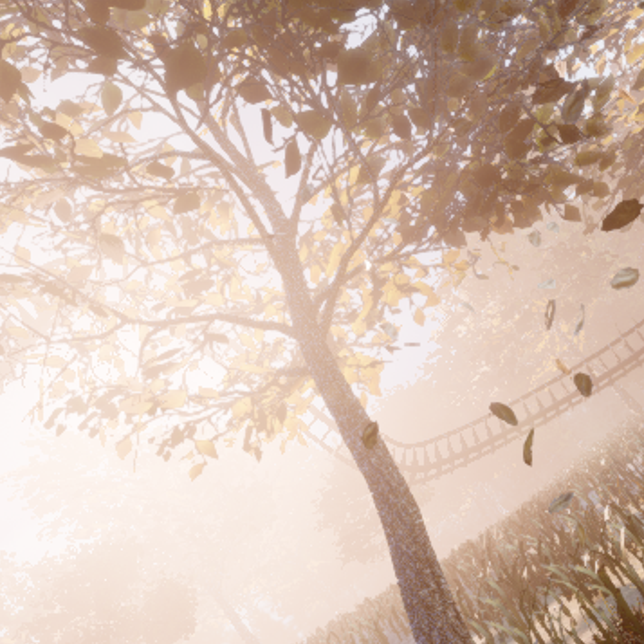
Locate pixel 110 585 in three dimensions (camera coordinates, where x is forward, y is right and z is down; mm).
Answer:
(33767, -12307, 15721)

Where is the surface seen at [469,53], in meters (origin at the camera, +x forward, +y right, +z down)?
(6.68, 1.67, -2.88)

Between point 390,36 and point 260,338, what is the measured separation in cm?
622

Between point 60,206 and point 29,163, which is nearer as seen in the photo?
point 29,163

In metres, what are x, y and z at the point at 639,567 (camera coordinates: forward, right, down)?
(8.57, 5.28, 4.08)

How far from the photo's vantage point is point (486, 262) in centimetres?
5237

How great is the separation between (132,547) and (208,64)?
36055 millimetres

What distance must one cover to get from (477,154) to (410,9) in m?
3.06

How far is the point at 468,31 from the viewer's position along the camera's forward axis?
258 inches

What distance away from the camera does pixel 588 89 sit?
25.7 feet

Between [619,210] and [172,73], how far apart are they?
14.1ft

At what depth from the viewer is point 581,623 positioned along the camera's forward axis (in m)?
7.59

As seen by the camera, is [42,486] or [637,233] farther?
[637,233]

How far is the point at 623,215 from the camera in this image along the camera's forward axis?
4.19m

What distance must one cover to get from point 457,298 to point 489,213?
45118 mm

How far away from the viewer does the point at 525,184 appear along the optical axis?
33.0ft

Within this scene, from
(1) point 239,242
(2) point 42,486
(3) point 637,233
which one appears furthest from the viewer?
(3) point 637,233

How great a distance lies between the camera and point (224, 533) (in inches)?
1687

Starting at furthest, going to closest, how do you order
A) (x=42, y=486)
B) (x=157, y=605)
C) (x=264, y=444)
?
(x=264, y=444) → (x=42, y=486) → (x=157, y=605)

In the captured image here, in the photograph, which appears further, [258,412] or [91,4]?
[258,412]

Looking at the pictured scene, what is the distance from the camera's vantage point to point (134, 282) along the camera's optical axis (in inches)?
467

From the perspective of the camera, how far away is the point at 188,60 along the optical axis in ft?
19.9

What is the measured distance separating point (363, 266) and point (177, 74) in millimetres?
3857
